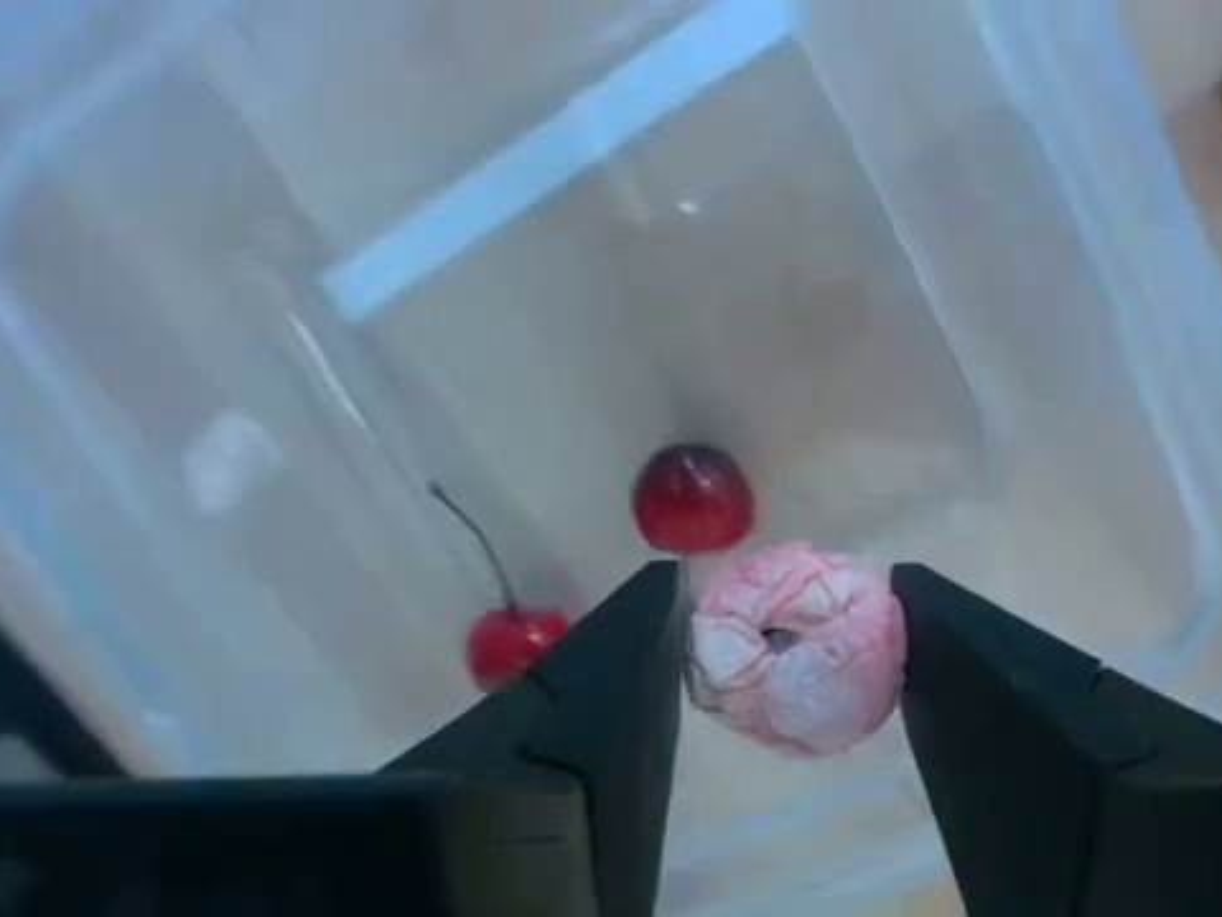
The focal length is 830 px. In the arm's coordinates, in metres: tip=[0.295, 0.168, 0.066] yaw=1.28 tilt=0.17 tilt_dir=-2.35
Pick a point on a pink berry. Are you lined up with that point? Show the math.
Pink berry: at (795, 648)
Going straight down, the gripper lands at: (810, 601)
Error right in the image ~ -0.001 m
Error up in the image ~ 0.002 m
Image right, in the arm's axes = (cos(yaw), sin(yaw)) = (cos(1.28), sin(1.28)) = (0.287, 0.958)
Image up, in the arm's axes = (-sin(yaw), cos(yaw)) = (-0.958, 0.287)
Move = error right * image right + error up * image up = -0.001 * (0.287, 0.958) + 0.002 * (-0.958, 0.287) = (-0.002, 0.000) m
New position = tip + move = (0.295, 0.168) + (-0.002, 0.000) = (0.293, 0.168) m
Length of the move = sqrt((-0.002)**2 + 0.000**2) = 0.002 m
Lined up (within 0.02 m)? 0.002 < 0.02, so yes
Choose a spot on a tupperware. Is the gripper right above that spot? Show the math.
Tupperware: at (1139, 383)
Going straight down, the gripper lands at: (810, 601)
Error right in the image ~ 0.064 m
Error up in the image ~ 0.017 m
Image right, in the arm's axes = (cos(yaw), sin(yaw)) = (cos(1.28), sin(1.28)) = (0.287, 0.958)
Image up, in the arm's axes = (-sin(yaw), cos(yaw)) = (-0.958, 0.287)
Move = error right * image right + error up * image up = 0.064 * (0.287, 0.958) + 0.017 * (-0.958, 0.287) = (0.002, 0.066) m
New position = tip + move = (0.295, 0.168) + (0.002, 0.066) = (0.297, 0.234) m
Length of the move = sqrt(0.002**2 + 0.066**2) = 0.066 m
Lined up (within 0.02 m)? 0.066 >= 0.02, so no
